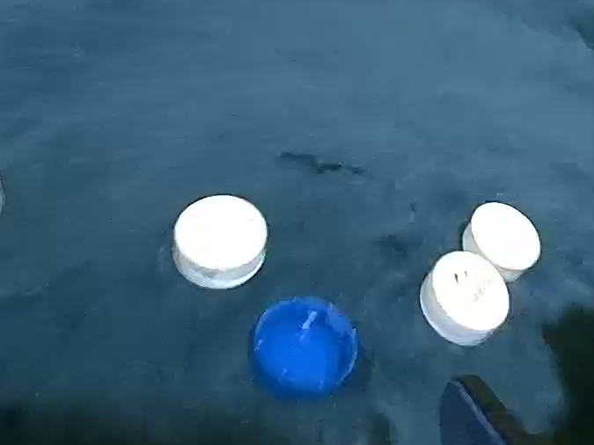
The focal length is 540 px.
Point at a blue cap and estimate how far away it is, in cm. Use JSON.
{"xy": [305, 340], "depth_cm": 15.2}
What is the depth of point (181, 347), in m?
0.162
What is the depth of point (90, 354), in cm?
15.7
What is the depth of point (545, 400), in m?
0.157
